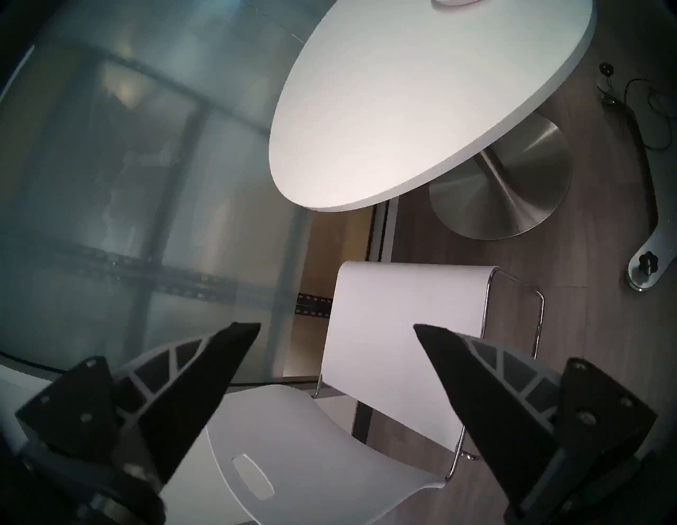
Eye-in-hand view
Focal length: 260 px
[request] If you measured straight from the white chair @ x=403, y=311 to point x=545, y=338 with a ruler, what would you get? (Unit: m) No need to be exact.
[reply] ~0.54 meters
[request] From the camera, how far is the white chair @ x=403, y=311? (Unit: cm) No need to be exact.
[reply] ~60 centimeters
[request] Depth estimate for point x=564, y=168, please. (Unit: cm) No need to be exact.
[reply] ~78 centimeters
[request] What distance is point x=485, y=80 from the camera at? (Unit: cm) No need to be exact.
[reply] ~27 centimeters
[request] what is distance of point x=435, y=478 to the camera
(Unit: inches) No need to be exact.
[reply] ~16 inches
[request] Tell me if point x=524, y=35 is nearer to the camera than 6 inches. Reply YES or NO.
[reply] NO
